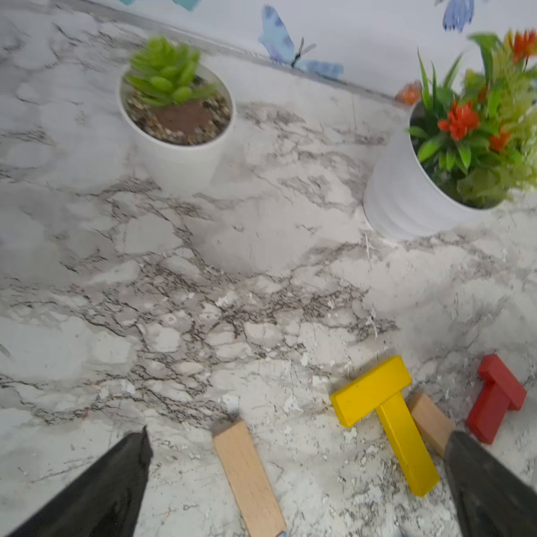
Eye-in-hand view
Q: How far ahead of the fingertips, along the approach axis, is the red blocks near (495,398)? I need it in inches. No need to be exact.
A: Something like 8 inches.
Q: Lateral shift needed to align the end effector with the red blocks near (495,398)? I need it in inches. No need to be exact.
A: Best guess: 10 inches to the right.
